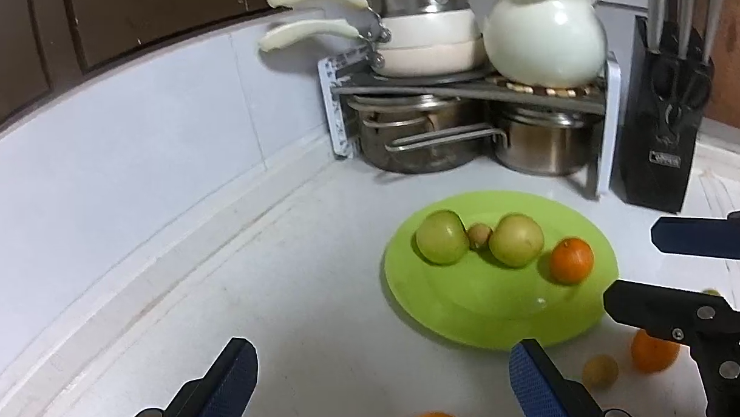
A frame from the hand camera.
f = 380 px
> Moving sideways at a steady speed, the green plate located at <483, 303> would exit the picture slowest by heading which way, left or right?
left
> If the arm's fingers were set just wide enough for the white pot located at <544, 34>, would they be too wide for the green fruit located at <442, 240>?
yes
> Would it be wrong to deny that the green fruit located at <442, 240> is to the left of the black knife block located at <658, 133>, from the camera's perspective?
yes
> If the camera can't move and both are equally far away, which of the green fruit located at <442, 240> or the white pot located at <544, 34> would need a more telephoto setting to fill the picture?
the green fruit
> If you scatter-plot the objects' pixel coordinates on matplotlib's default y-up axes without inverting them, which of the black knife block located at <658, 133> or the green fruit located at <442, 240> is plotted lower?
the black knife block
